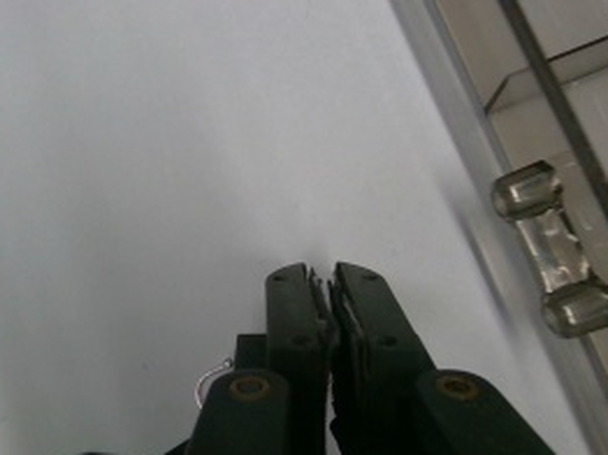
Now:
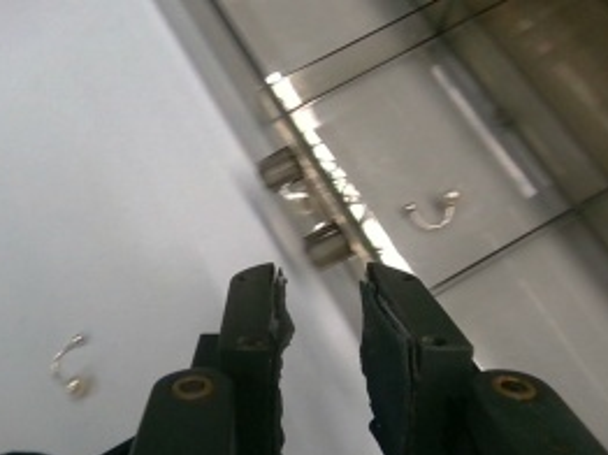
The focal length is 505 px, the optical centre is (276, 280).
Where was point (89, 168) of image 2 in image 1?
[255, 143]
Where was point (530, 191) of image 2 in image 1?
out of view
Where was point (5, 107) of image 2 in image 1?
[157, 49]
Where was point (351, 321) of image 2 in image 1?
[573, 397]
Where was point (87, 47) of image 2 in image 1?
out of view
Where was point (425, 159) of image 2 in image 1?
out of view
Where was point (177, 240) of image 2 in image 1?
[360, 255]
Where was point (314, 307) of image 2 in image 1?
[526, 371]
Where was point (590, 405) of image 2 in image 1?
out of view
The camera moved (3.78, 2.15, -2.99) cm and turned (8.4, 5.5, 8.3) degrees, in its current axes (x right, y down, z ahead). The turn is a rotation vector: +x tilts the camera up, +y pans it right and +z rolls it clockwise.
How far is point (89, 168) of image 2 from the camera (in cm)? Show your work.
In image 1: (255, 143)
Lens distortion: small
Corrected for the turn = (255, 143) rotated by (-8.4, -5.5, -8.3) degrees = (193, 227)
Disparity in x = 193 − 89 = 104 px
Pixels from centre = 193 − 276 = -83 px
Depth = (focal length × move right − pixels from centre × move ahead) ÷ disparity = (505 × 3.78 − (-83) × (-2.99)) ÷ 104 = (1908.9 − 248.17) ÷ 104 = 1660.73 ÷ 104 = 16.0 cm
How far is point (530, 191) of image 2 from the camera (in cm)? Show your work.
In image 1: out of view, so can't triangulate
Estimated depth ≈ 15.0 cm
